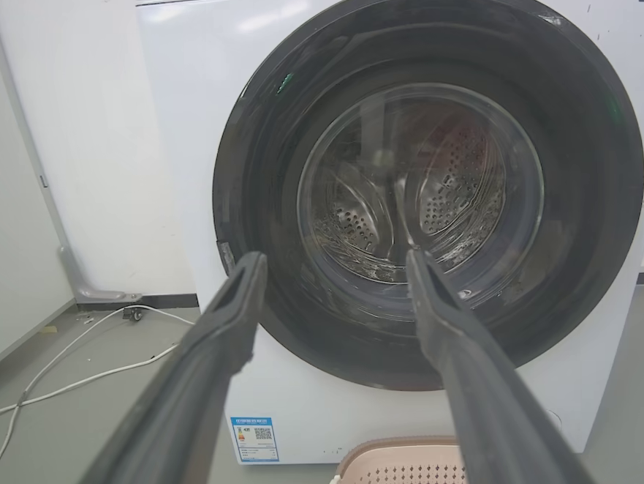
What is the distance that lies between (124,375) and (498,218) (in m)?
0.977

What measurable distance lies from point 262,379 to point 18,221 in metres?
0.938

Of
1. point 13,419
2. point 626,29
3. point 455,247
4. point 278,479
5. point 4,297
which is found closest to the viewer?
point 626,29

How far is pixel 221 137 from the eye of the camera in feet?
1.348

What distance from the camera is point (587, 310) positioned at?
1.425 feet

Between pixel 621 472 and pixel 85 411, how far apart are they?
1.116 meters

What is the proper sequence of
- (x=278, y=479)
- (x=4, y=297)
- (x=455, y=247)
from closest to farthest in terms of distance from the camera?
(x=455, y=247)
(x=278, y=479)
(x=4, y=297)

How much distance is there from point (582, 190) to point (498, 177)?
0.098 metres

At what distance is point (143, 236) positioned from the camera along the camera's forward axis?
1175 millimetres

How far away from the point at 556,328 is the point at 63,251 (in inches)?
53.05

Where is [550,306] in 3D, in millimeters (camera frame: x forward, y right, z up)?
(445, 292, -83)

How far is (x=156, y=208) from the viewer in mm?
1136

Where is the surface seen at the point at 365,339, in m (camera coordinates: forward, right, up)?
(0.505, 0.060, -0.136)

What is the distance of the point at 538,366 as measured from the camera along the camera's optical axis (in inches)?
20.75

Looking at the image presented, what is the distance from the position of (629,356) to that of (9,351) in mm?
1606

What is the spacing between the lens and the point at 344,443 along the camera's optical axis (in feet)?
2.025

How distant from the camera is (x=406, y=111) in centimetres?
42.3

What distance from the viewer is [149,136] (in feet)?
3.432

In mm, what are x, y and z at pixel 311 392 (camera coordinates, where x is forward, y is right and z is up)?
(576, -18, -238)

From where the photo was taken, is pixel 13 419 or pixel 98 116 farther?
pixel 98 116

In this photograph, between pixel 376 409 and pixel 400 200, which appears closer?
pixel 400 200

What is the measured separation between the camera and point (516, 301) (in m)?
0.460

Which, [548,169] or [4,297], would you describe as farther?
[4,297]
